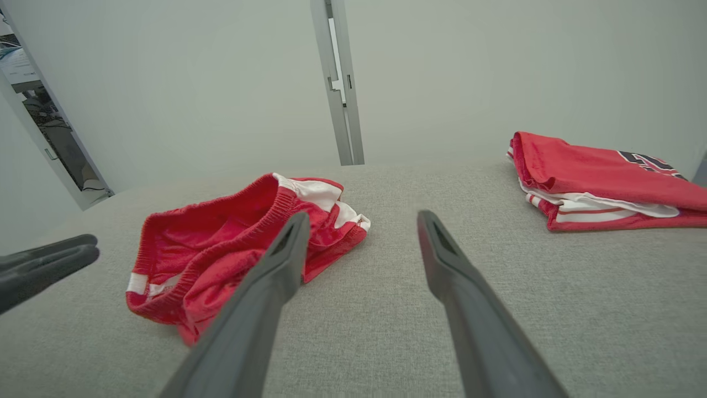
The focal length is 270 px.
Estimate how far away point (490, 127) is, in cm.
73.1
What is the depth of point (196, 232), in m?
0.27
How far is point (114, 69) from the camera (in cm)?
82.5
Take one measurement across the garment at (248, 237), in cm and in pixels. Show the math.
True span ≈ 21.5 cm
Edge pixels: (127, 303), (342, 187)
Apparent span = sqrt((342 - 127)^2 + (303 - 187)^2) = 244 px
